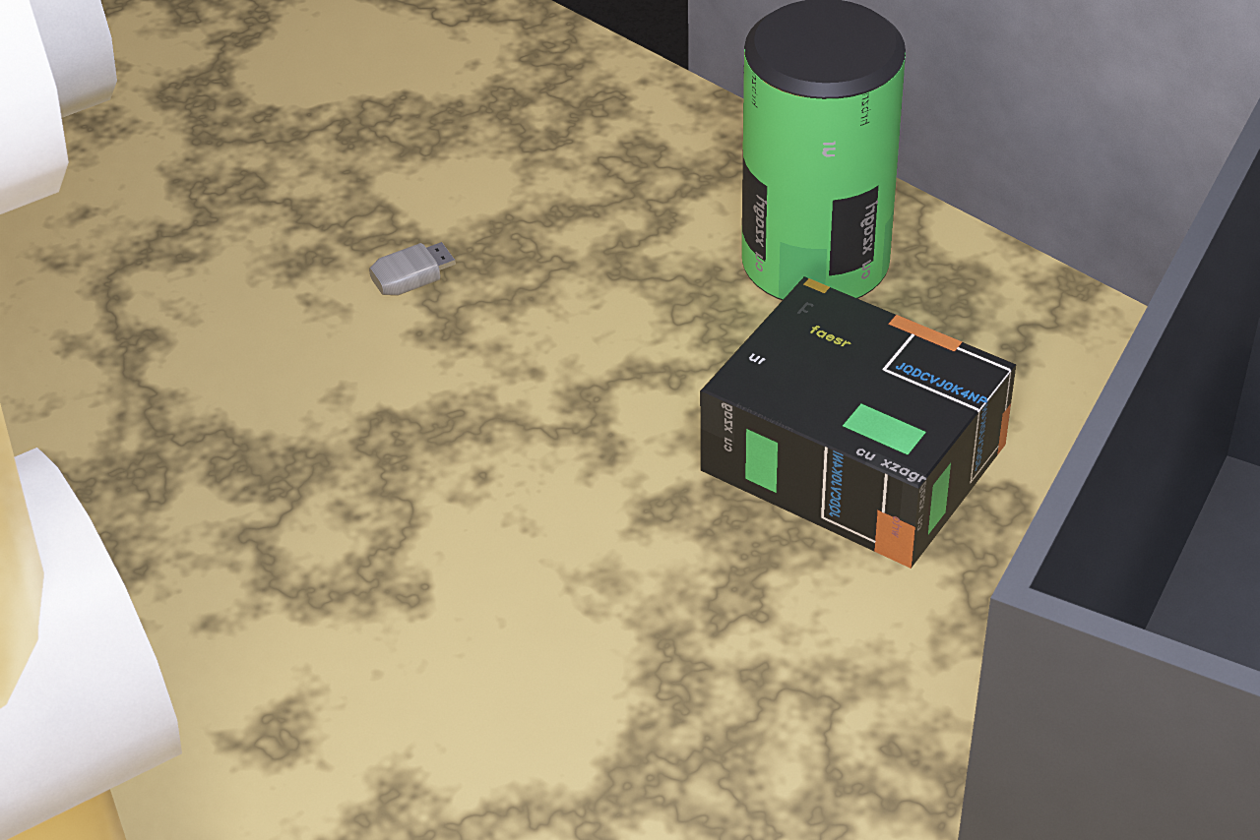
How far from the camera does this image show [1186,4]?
4.418 ft

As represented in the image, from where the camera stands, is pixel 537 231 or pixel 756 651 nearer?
pixel 756 651

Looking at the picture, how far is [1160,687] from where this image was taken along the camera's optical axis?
58.9cm

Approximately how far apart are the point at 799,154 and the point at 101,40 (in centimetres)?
31.0

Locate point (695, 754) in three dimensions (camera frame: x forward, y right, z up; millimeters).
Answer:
(834, 24, -122)

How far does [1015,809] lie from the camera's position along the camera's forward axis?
65.3 cm

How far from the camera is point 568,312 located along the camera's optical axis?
3.291 ft

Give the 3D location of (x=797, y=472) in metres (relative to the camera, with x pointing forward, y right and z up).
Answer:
(0.897, 0.066, -0.021)

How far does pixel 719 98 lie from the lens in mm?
1107

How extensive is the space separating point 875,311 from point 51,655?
437mm

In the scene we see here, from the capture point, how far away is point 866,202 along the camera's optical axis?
96.0 cm

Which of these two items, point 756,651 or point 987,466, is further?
point 987,466

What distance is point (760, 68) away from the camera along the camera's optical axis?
3.038ft

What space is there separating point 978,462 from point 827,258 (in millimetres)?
119

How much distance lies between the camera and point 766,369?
2.975 ft

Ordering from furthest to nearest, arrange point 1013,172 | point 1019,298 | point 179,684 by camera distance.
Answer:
point 1013,172 → point 1019,298 → point 179,684

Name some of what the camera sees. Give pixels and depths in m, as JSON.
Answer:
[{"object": "box", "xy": [855, 419], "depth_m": 0.886}, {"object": "plug", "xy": [409, 269], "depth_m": 1.010}]

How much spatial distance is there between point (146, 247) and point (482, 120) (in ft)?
0.57
